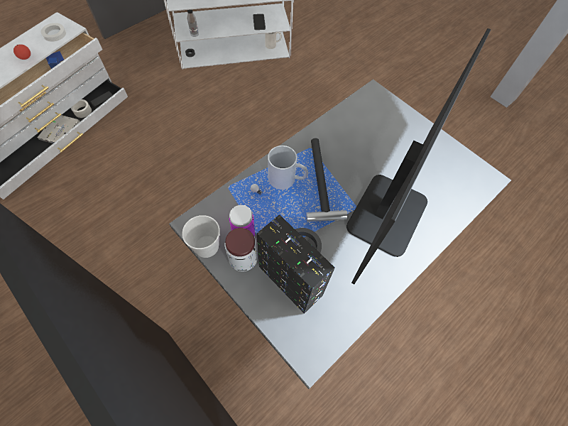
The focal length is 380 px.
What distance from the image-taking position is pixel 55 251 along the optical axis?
2.507ft

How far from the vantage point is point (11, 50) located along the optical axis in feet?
6.224

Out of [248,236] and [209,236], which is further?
[209,236]

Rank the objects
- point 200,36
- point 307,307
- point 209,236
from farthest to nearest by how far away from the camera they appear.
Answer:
1. point 200,36
2. point 209,236
3. point 307,307

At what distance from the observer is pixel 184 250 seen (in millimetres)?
1865

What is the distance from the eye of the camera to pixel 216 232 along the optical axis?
97.1 centimetres

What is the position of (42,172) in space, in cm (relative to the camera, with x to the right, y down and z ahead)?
(-130.3, -21.7, 204.9)

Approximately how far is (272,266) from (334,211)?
0.263m

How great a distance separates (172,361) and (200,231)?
1.456 feet

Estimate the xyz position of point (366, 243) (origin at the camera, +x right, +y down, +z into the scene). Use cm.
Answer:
(22.4, 8.4, 102.5)

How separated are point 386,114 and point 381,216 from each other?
39.4 cm

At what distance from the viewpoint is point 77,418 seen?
4.976 feet

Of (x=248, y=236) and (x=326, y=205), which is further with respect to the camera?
(x=326, y=205)

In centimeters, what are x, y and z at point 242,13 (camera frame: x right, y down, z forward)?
(-26.4, -126.4, 240.6)

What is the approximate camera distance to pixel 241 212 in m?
0.928

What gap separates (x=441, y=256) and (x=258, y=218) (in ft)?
3.987

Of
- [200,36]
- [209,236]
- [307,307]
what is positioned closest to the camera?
[307,307]

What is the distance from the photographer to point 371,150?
117.3 cm

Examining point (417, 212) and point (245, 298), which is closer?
point (245, 298)

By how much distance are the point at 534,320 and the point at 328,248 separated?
52.60 inches

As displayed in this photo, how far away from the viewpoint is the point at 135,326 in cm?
100.5

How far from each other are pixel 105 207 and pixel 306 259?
5.045 feet

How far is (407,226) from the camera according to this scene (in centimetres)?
104.3
